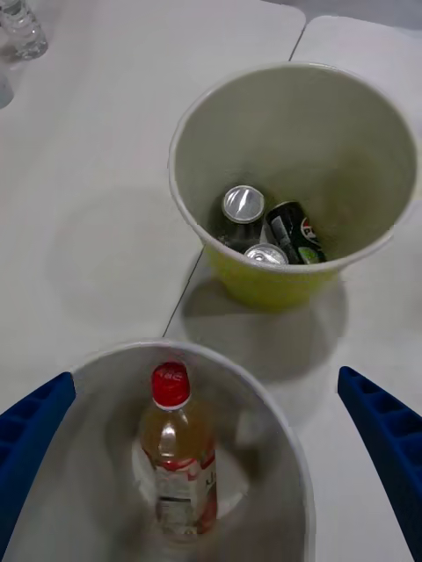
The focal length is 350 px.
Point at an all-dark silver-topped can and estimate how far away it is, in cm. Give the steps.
Position in the image: (241, 206)
Edge pixels: (225, 217), (262, 220)
Apparent size = √((262 − 225)² + (220 − 217)²) = 37 px
Actual size ≈ 4.5 cm
Depth = focal length × actual size / apparent size = 350 × 4.5 / 37 = 42.6 cm
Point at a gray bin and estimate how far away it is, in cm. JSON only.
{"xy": [280, 439], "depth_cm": 24.6}
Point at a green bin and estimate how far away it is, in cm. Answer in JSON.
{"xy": [265, 286], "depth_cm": 33.3}
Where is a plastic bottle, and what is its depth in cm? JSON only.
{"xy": [180, 457], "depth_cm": 29.7}
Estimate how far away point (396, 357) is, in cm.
44.5
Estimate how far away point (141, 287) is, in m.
0.507
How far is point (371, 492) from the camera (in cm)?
39.9
